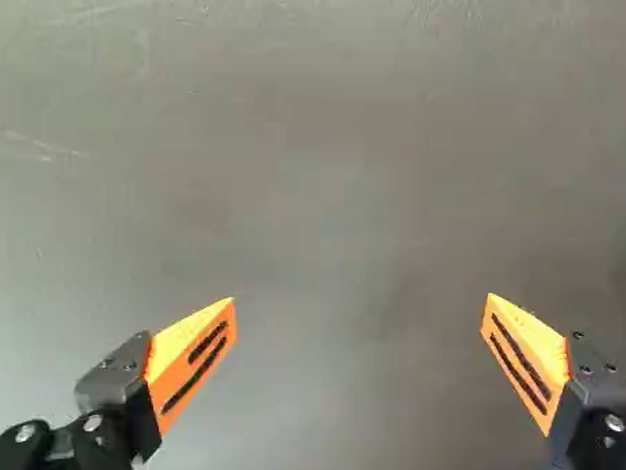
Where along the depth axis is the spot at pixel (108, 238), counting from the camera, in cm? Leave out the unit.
20.8
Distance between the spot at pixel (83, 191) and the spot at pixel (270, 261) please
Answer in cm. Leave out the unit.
10.8
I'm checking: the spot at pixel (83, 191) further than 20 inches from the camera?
no
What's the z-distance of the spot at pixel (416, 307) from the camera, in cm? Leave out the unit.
25.8
